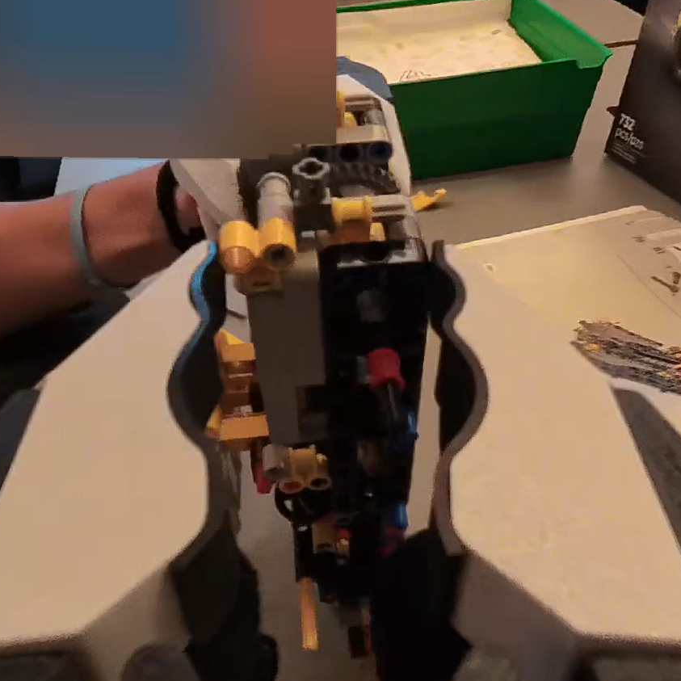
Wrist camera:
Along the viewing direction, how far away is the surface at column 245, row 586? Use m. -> About 0.328 metres
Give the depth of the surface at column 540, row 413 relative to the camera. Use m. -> About 0.089 metres
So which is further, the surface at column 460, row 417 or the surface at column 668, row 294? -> The surface at column 668, row 294
